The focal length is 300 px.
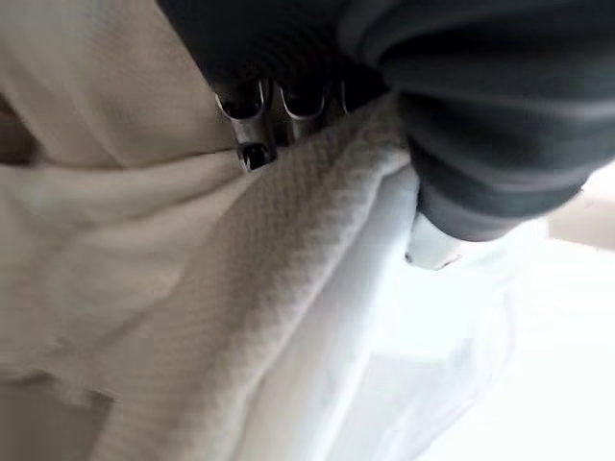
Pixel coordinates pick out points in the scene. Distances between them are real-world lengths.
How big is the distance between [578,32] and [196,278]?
0.355 feet

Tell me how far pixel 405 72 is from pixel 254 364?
0.242 ft

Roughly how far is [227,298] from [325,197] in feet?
0.146

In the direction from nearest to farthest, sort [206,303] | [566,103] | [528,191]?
[566,103], [528,191], [206,303]

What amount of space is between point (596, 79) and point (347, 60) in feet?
0.170

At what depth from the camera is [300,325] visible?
0.085 metres

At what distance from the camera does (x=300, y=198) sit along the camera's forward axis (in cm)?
9.4

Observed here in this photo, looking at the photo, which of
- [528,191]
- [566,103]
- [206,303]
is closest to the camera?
[566,103]

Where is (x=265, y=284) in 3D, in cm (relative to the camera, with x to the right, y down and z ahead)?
(-1.3, 1.0, 8.1)

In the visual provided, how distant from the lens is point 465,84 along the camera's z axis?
49 mm

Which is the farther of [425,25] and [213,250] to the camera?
[213,250]

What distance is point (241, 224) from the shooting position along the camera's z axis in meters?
0.100

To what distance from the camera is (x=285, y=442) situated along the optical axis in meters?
0.081

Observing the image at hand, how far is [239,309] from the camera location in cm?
8.8

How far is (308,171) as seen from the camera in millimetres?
94

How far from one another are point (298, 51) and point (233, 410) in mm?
91

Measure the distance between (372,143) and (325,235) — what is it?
0.092 ft

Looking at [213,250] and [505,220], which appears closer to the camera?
[505,220]

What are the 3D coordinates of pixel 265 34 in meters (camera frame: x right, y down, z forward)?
(-0.011, -0.048, 0.068)

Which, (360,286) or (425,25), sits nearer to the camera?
(425,25)

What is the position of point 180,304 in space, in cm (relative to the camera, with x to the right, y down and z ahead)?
(-4.7, 2.0, 10.6)

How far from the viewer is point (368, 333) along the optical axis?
0.282ft

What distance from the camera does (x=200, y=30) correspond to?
0.069 metres
